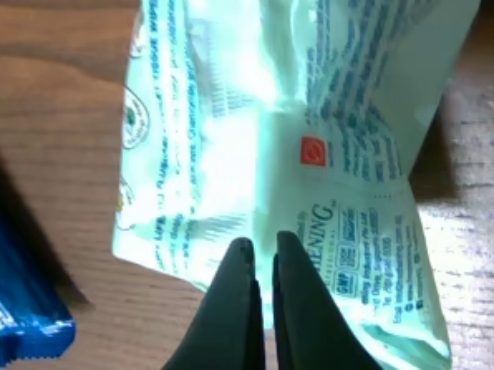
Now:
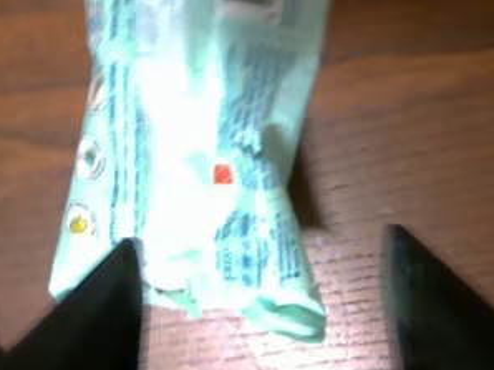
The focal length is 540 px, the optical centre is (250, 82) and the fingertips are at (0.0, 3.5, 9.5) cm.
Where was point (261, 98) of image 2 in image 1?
[372, 58]
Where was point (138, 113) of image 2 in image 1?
[190, 64]
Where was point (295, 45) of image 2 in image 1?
out of view
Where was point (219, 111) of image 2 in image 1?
[308, 66]
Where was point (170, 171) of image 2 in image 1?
[236, 145]
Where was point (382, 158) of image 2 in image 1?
out of view
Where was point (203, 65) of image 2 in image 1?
out of view
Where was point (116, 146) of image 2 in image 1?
[164, 107]
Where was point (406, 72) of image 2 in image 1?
out of view
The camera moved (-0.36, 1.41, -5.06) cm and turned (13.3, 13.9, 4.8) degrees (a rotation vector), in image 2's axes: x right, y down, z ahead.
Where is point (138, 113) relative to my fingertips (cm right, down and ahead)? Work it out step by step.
In image 1: (190, 64)
Lens distortion: small
With the camera's turn undone = (190, 64) rotated by (-13.3, -13.9, -4.8) degrees = (52, 205)
Parallax in y = 205 − 113 = 92 px
Pixels from centre = 205 − 82 = 123 px
Depth = (focal length × move down − pixels from centre × move ahead) / parallax = (540 × 1.41 − 123 × (-5.06)) / 92 = (761.4 − (-622.38)) / 92 = 1383.78 / 92 = 15.0 cm
Right of the camera = (x − centre x) × depth / focal length = (138 − 250) × 15.0 / 540 = -3.1 cm
Down from the camera = (y − centre y) × depth / focal length = (113 − 82) × 15.0 / 540 = 0.9 cm
Offset = (right, down, depth) − fingertips = (-3.1, 0.9, 15.0) − (0.0, 3.5, 9.5) = (-3.1, -2.6, 5.5) cm
Between the fingers? no
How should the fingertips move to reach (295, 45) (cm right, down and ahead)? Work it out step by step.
In image 1: out of view, so can't triangulate
Estimated depth ≈ 14.2 cm
Right of the camera = (x − centre x) × depth / focal length = (295 − 250) × 14.2 / 540 = 1.2 cm
Down from the camera = (y − centre y) × depth / focal length = (45 − 82) × 14.2 / 540 = -1.0 cm
Offset = (right, down, depth) − fingertips = (1.2, -1.0, 14.2) − (0.0, 3.5, 9.5) = (1.2, -4.5, 4.7) cm
Between the fingers? no
